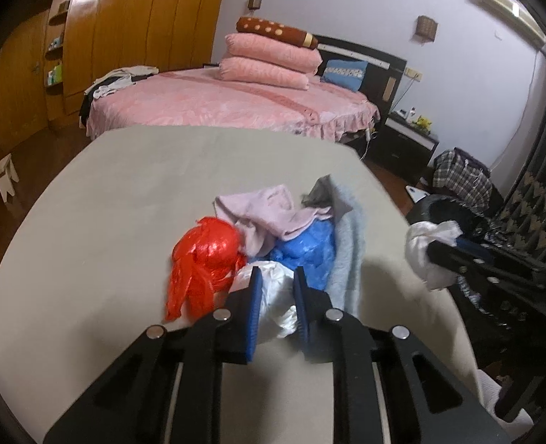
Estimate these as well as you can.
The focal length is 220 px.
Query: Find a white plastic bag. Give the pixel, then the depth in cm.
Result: (276, 297), 11.6 centimeters
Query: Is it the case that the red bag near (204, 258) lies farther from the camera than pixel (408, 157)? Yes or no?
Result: No
